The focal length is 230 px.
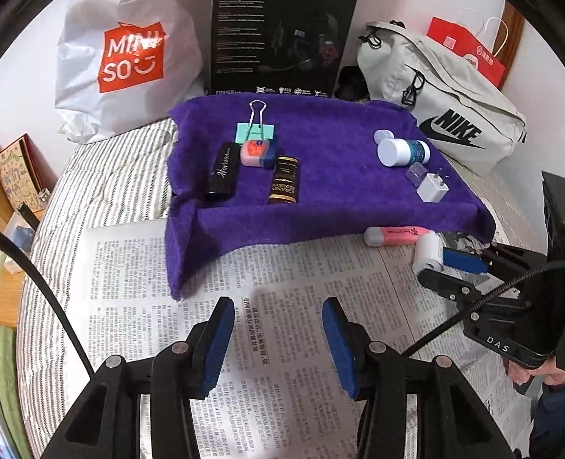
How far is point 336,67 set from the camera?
0.313m

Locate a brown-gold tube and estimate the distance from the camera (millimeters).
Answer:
(284, 180), 207 millimeters

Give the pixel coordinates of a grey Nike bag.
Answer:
(445, 102)

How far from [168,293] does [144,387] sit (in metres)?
0.097

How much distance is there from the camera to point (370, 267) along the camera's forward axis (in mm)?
183

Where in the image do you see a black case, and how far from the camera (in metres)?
(223, 167), 0.208 metres

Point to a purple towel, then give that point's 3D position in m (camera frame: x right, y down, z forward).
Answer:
[331,192], at (0.047, -0.036, 0.221)

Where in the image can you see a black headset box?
[282, 37]

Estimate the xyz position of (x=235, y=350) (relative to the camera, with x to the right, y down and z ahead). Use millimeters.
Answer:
(-30, 78, 133)

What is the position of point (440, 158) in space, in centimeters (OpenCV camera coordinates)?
(22.3, -10.4, 26.3)

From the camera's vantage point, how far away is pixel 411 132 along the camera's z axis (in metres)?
0.303

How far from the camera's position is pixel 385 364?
0.208 feet

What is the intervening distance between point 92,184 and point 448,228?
415 millimetres

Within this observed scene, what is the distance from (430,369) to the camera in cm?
6.1

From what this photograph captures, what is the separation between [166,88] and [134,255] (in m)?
0.225

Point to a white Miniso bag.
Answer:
[123,60]

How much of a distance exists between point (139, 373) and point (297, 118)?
32.0 cm

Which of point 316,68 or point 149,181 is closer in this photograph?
point 149,181

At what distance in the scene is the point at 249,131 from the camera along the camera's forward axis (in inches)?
9.60

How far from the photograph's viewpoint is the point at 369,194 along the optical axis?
229 mm

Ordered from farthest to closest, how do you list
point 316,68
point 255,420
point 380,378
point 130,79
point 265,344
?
point 316,68 → point 130,79 → point 265,344 → point 255,420 → point 380,378

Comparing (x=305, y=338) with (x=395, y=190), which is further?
(x=395, y=190)

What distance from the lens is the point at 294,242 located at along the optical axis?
18.6cm
